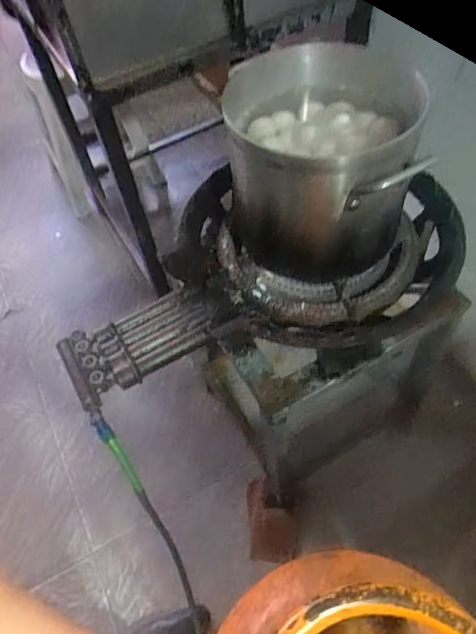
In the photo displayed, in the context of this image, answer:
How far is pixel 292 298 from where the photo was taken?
0.806 m

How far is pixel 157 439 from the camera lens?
136.7cm

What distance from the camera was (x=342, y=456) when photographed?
4.024 feet

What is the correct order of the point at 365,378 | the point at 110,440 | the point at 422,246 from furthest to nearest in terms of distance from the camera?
1. the point at 365,378
2. the point at 422,246
3. the point at 110,440

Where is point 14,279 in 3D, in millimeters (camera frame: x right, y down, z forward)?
(-853, -142, 1900)

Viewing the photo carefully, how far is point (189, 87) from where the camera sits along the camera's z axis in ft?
6.518

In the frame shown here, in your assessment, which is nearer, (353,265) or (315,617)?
(315,617)

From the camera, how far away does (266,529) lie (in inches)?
48.00

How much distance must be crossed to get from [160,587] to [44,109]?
163.4 cm

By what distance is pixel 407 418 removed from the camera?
123.1cm

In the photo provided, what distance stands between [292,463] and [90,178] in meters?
1.265

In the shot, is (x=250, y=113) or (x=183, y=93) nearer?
(x=250, y=113)

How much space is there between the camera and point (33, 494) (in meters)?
1.330

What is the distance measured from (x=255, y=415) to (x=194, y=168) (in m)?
1.141

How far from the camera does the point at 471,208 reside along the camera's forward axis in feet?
3.459

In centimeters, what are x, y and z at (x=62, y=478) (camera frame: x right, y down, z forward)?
(-47.1, 43.4, 133.8)

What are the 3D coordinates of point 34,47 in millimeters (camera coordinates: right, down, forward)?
(-614, -816, 1507)

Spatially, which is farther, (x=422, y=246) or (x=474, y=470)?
(x=474, y=470)

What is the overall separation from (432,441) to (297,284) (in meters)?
0.753

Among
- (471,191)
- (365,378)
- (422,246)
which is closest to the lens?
(422,246)

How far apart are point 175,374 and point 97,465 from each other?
321 millimetres

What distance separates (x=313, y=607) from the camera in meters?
0.350

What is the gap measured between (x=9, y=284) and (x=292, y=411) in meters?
1.220
